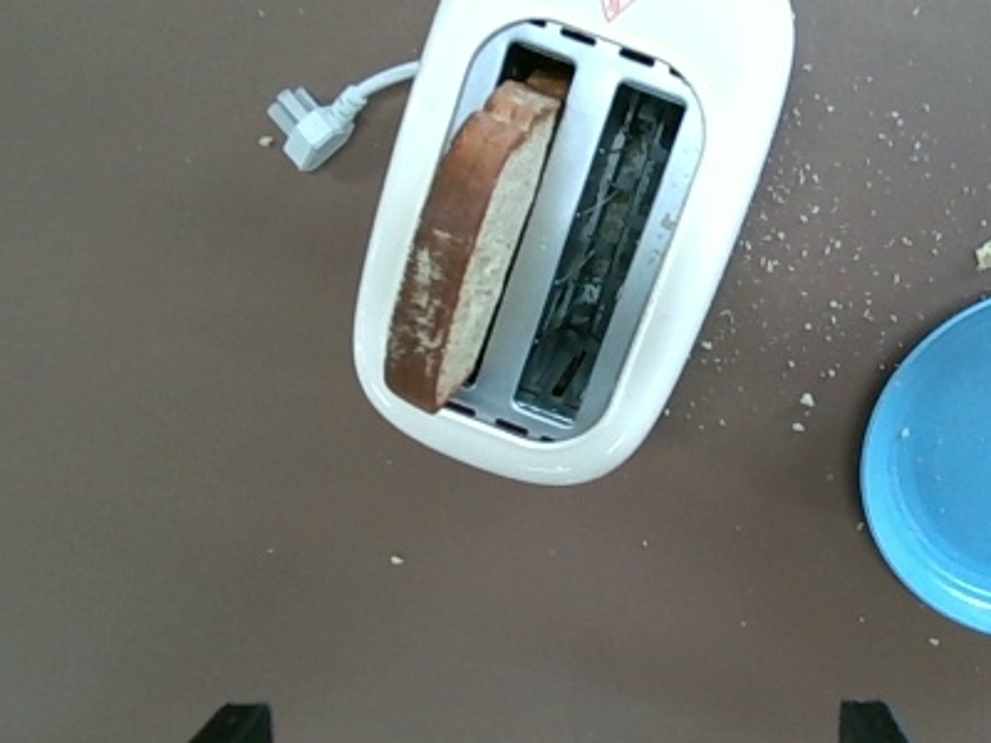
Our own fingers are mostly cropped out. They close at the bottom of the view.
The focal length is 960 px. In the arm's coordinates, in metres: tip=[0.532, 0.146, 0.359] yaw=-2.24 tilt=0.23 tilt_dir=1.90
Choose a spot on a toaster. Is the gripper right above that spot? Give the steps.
Toaster: pixel (566, 291)
Where the gripper would land: (663, 370)
Offset right in the picture ≈ -0.038 m
Offset up in the picture ≈ 0.029 m
Picture right, in the arm's axes = (cos(yaw), sin(yaw)) = (cos(-2.24), sin(-2.24)) = (-0.620, -0.784)
Picture up, in the arm's axes = (-sin(yaw), cos(yaw)) = (0.784, -0.620)
Move = offset right · picture right + offset up · picture up = -0.038 · (-0.620, -0.784) + 0.029 · (0.784, -0.620) = (0.046, 0.012) m
New position = tip + move = (0.532, 0.146) + (0.046, 0.012) = (0.578, 0.158) m
Length of the move = √(0.046² + 0.012²) = 0.048 m
Lined up (within 0.02 m)? 0.048 ≥ 0.02, so no
